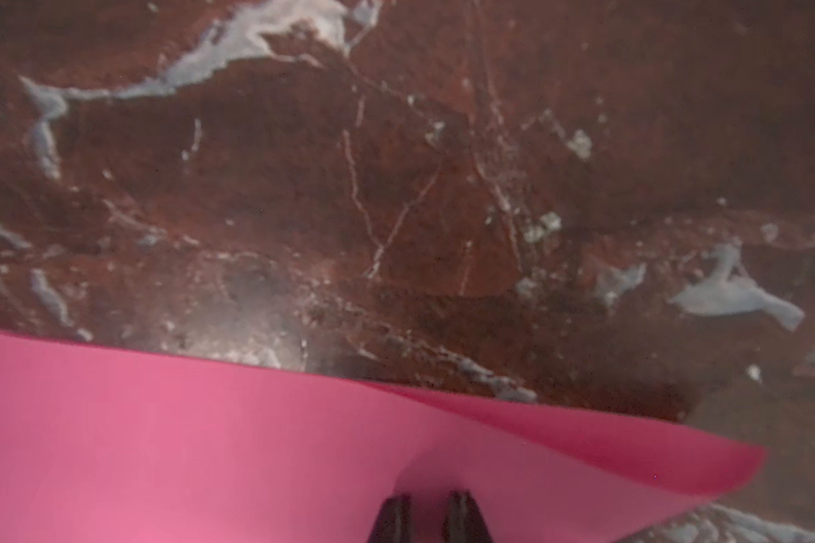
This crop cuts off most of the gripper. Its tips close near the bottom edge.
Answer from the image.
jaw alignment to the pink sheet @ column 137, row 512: left 62mm, up 1mm
